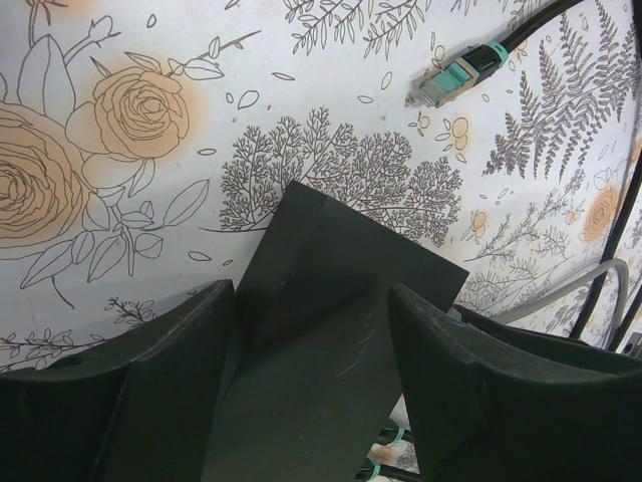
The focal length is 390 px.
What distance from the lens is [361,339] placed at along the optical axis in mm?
168

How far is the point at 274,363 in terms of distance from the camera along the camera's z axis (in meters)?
0.148

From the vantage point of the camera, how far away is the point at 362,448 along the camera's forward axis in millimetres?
196

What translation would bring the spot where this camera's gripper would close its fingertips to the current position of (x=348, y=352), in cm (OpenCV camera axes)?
(1.6, 2.8, 1.7)

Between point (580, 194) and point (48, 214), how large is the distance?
0.313m

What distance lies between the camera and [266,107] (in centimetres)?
13.5

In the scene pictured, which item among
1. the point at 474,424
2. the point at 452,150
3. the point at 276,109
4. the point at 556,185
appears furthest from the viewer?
the point at 556,185

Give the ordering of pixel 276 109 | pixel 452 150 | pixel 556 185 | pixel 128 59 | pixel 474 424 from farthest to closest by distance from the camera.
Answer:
pixel 556 185
pixel 452 150
pixel 276 109
pixel 128 59
pixel 474 424

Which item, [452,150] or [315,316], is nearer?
[315,316]

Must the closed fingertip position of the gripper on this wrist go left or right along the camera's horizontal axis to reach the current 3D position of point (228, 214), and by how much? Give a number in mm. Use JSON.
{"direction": "left", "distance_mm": 29}

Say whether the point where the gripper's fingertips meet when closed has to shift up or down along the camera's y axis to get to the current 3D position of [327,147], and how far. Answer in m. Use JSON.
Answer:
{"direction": "up", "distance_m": 0.056}

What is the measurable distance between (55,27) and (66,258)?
2.49 inches

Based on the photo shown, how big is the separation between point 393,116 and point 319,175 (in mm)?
42

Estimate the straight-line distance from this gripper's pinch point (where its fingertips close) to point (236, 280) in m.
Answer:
0.029

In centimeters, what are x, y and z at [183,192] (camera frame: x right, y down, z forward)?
(-4.3, -1.7, 13.0)

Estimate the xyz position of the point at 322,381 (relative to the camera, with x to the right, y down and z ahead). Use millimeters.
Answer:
(4, 57, 164)

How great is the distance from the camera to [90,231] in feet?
0.393

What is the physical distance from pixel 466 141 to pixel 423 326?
0.127 m

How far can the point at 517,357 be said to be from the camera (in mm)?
78

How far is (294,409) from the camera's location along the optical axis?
0.162m

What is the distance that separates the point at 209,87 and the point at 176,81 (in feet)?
0.033

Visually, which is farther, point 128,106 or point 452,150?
point 452,150

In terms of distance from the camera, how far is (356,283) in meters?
0.155

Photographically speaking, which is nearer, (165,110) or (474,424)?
(474,424)

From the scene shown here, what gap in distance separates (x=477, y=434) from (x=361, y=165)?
118mm

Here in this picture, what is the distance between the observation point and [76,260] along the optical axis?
121 mm

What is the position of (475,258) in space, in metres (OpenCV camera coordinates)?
(0.097, 0.008, 0.234)
